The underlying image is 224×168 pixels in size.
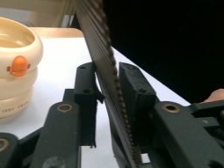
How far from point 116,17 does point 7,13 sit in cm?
91.3

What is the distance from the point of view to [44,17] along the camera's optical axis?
1876 mm

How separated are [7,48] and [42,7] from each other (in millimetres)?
1663

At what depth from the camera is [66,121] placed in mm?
66

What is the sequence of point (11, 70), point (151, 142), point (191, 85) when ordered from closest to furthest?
point (151, 142) → point (11, 70) → point (191, 85)

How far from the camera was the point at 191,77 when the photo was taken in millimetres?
1123

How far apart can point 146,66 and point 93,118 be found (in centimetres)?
122.1

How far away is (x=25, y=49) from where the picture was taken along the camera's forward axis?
192mm

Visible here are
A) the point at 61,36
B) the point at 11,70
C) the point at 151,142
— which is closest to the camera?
the point at 151,142

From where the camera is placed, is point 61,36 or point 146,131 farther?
point 61,36

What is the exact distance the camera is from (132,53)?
132.4 cm

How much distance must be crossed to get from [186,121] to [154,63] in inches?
47.49

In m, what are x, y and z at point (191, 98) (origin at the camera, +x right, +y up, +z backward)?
(0.447, -0.078, -1.149)

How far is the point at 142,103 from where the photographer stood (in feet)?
0.268

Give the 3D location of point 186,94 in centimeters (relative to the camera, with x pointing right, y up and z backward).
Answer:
(42.4, -5.9, -116.3)

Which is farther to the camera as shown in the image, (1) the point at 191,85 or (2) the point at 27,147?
(1) the point at 191,85

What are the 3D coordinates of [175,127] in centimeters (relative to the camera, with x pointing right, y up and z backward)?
(2.1, -1.4, -6.6)

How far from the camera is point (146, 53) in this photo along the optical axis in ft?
4.140

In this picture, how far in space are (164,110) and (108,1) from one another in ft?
4.603

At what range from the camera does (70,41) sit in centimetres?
49.7

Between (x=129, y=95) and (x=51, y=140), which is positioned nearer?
(x=51, y=140)

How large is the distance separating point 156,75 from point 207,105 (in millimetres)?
1098

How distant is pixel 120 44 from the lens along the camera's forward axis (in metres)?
1.364
